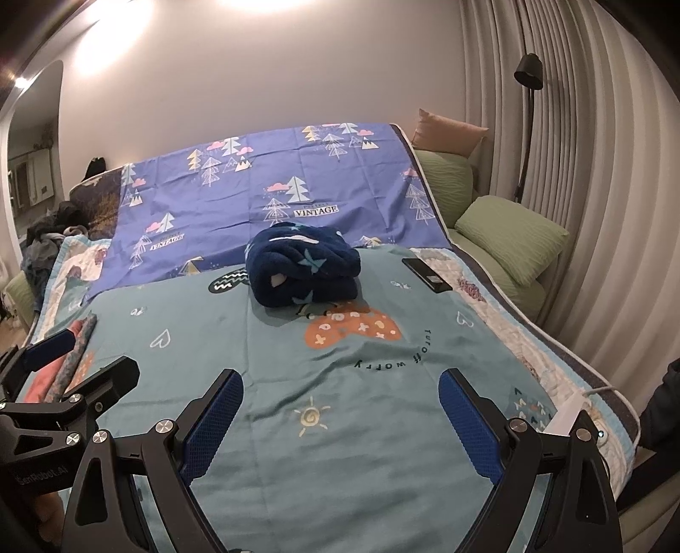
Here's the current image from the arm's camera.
(1) Is the point at (134, 224) in excess of 39 cm from the lens?
Solution: Yes
(2) Measure how far the point at (208, 98) and the point at (134, 224) are from each other. Tell me briefly.
Solution: I'd say 71.1 cm.
(3) Check which of the point at (130, 200) and the point at (446, 273) is farther from the camera. Tell me briefly.
Solution: The point at (130, 200), by depth.
(4) Which of the point at (390, 415) and the point at (208, 98) is the camera farther from? Tell me briefly.
Solution: The point at (208, 98) is farther.
(5) how far away is the point at (409, 167) from the camera in this shot
Tell me briefly.
Solution: 105.3 cm from the camera.
(6) the depth at the point at (310, 198)? Tell me briefly.
Solution: I'd say 93.9 cm.
